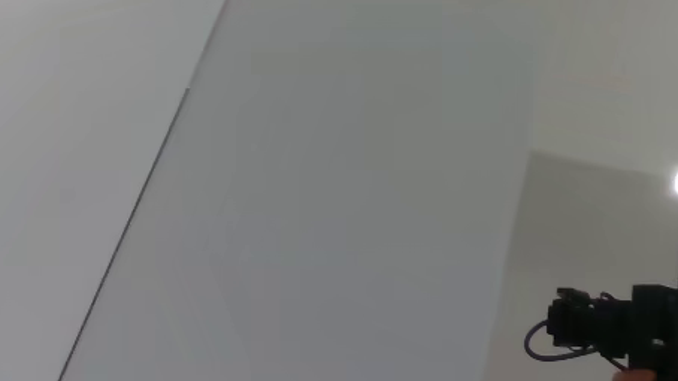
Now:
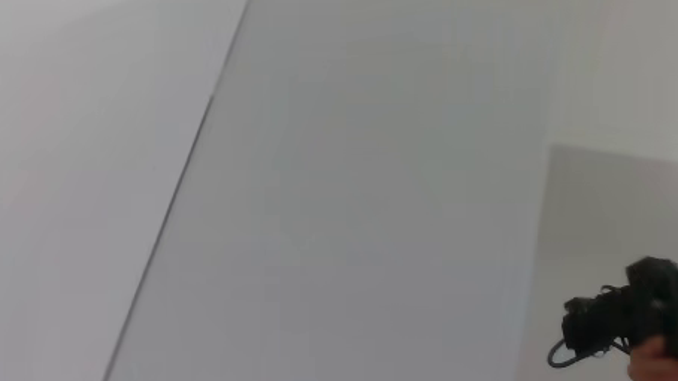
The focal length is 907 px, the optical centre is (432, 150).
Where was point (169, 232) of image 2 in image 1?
[136, 227]
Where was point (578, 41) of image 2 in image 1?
[556, 48]
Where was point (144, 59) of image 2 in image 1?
[119, 50]
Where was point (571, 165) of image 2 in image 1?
[543, 172]
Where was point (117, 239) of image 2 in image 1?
[82, 234]
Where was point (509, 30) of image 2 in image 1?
[492, 38]
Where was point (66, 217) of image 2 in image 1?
[31, 210]
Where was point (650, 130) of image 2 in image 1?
[622, 141]
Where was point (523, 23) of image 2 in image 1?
[506, 32]
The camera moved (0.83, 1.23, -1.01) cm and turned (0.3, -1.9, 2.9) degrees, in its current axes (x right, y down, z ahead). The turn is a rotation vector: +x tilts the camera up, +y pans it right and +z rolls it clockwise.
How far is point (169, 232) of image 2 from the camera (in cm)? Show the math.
Same point in image 1: (136, 227)
Lens distortion: small
With the camera's turn undone = (136, 227) rotated by (-0.3, 1.9, -2.9) degrees = (173, 245)
Parallax in y = 245 - 232 = 13 px
Pixels from centre = 245 - 150 = 95 px
Depth = (focal length * move down - pixels from centre * move ahead) / parallax = (907 * 1.23 - 95 * (-1.01)) / 13 = (1115.61 - (-95.95)) / 13 = 1211.56 / 13 = 93.2 cm
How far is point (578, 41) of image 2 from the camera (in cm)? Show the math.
Same point in image 1: (556, 48)
Lens distortion: small
With the camera's turn undone = (556, 48) rotated by (-0.3, 1.9, -2.9) degrees = (581, 45)
Parallax in y = 45 - 41 = 4 px, too small to triangulate
Depth by eye ≈ 236.4 cm
